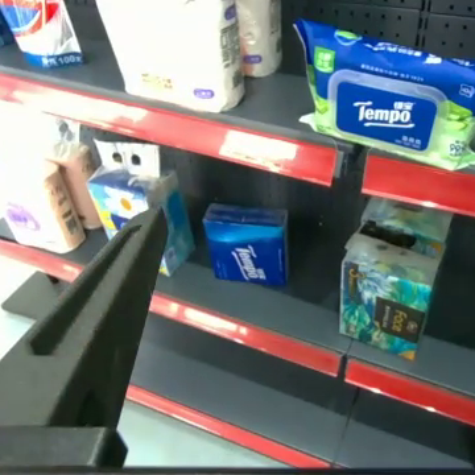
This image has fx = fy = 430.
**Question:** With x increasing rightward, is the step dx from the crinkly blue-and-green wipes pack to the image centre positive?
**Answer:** No.

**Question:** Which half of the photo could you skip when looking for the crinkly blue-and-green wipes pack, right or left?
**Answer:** Left.

